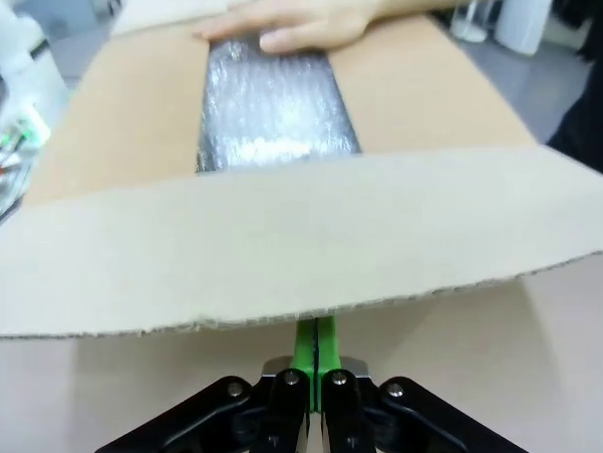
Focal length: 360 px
closer to camera: pixel [322, 12] or pixel [189, 31]?
A: pixel [189, 31]
B: pixel [322, 12]
-> B: pixel [322, 12]
Pixel [411, 398]: more than 120 mm from the lens or not?
A: Yes
B: No
-> B: No
is pixel [151, 376] nearer to camera compared to pixel [11, 76]
A: No
B: Yes
-> B: Yes
What's the 3D distance pixel [411, 398] to pixel [74, 377]?
A: 434 mm
B: 247 mm
C: 140 mm
-> B: 247 mm
Estimate the distance from the camera to pixel [74, 377].
A: 45 mm
B: 482 mm
C: 100 mm
D: 219 mm
-> D: 219 mm
What is the true 3D distance from pixel [151, 376] to pixel [174, 388]? A rough figure will do.
-> 20 mm
Tell me if pixel [174, 388] is beyond 100 mm from the camera.
A: No
B: Yes
-> B: Yes
